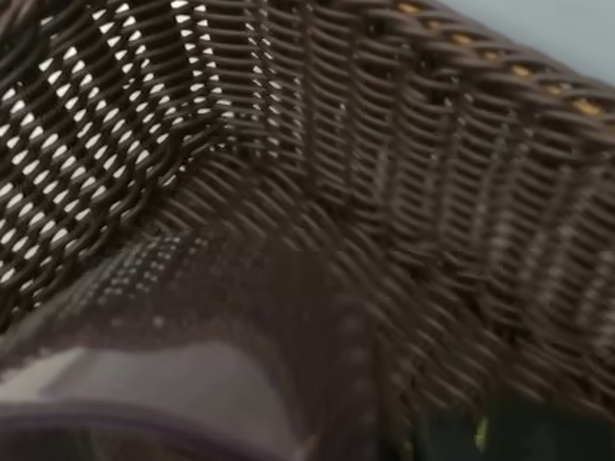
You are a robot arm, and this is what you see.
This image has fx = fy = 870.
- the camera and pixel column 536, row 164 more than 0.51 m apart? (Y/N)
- N.
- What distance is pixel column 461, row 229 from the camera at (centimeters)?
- 30.1 cm.
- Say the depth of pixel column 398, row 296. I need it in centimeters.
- 32.1 cm.
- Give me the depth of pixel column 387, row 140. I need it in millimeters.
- 297 mm.
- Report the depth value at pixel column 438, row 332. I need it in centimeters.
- 31.4 cm.
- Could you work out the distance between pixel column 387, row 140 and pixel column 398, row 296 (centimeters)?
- 6.1 cm.
